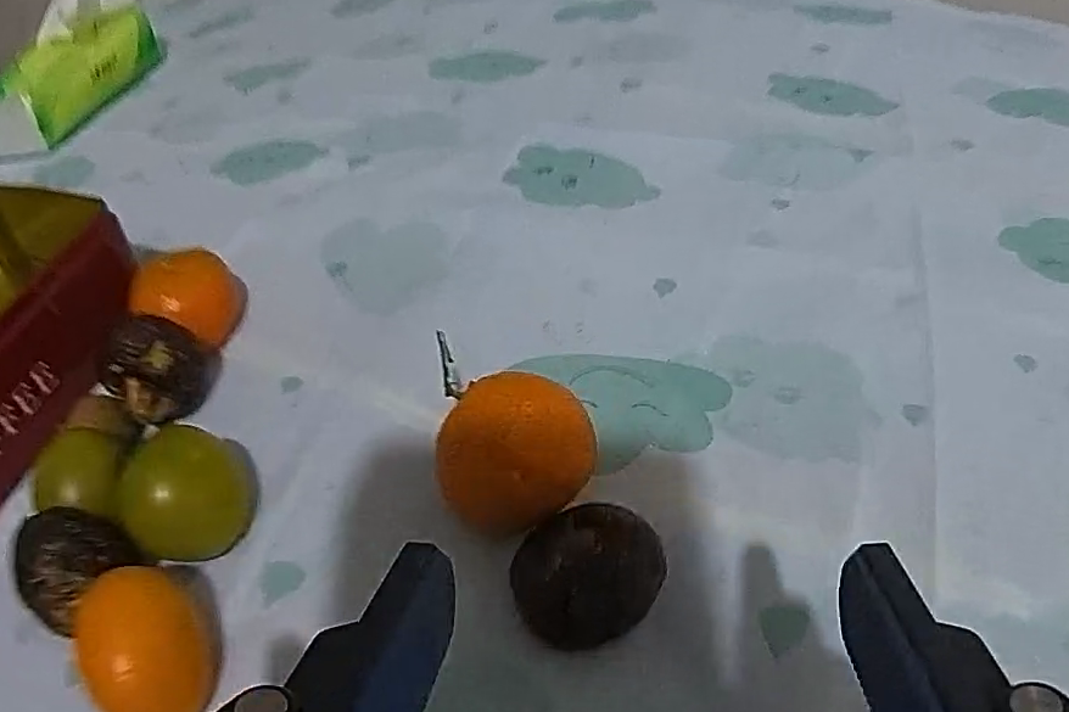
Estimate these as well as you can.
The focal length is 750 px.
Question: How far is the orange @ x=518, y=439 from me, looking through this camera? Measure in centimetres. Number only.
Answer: 16.4

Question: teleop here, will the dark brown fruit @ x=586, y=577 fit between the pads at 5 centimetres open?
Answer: yes

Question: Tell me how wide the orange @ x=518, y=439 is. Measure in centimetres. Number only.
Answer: 3.5

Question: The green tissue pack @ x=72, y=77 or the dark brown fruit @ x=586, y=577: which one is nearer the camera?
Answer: dark brown fruit

